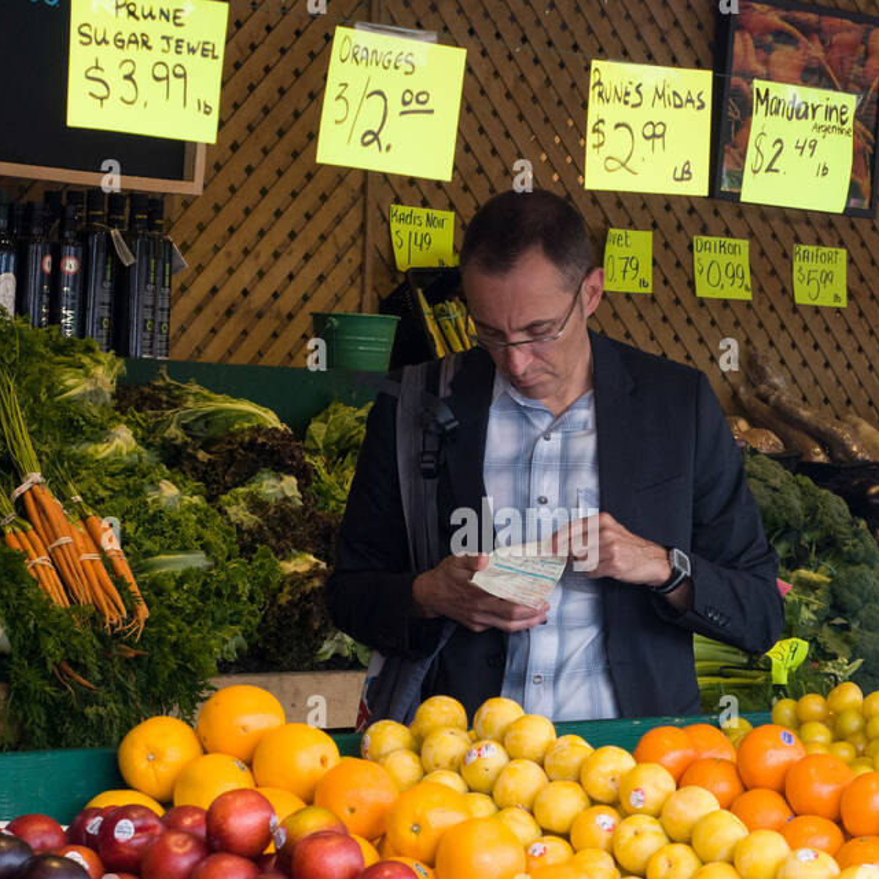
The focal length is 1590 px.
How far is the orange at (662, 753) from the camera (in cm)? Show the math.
Edge pixels: (642, 736), (693, 761)
True size ≈ 8.8 cm
Apparent size = √((693 − 642)² + (761 − 736)²) = 57 px
Depth = focal length × true size / apparent size = 1590 × 8.8 / 57 = 245.5 cm
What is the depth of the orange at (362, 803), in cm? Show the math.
Edge pixels: (321, 779), (384, 832)
True size ≈ 11.2 cm
Apparent size = √((384 − 321)² + (832 − 779)²) = 82 px
Depth = focal length × true size / apparent size = 1590 × 11.2 / 82 = 217.2 cm
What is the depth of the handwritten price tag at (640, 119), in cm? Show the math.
Edge pixels: (648, 64), (648, 194)
True size ≈ 29.8 cm
Apparent size = 194 − 64 = 130 px
Depth = focal length × true size / apparent size = 1590 × 29.8 / 130 = 364.5 cm
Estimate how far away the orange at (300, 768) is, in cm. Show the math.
Edge pixels: (256, 745), (328, 771)
True size ≈ 10.9 cm
Apparent size = √((328 − 256)² + (771 − 745)²) = 77 px
Depth = focal length × true size / apparent size = 1590 × 10.9 / 77 = 225.1 cm
